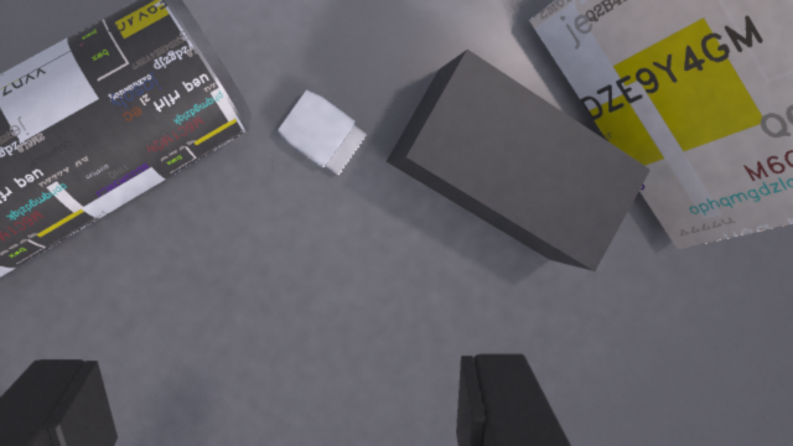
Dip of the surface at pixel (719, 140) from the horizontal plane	62°
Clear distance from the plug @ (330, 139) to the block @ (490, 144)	0.5 in
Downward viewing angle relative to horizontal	78°
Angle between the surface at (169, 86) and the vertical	77°
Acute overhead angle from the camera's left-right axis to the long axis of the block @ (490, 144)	30°
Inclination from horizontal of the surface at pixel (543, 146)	0°
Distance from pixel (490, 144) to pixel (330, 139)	2.4 in
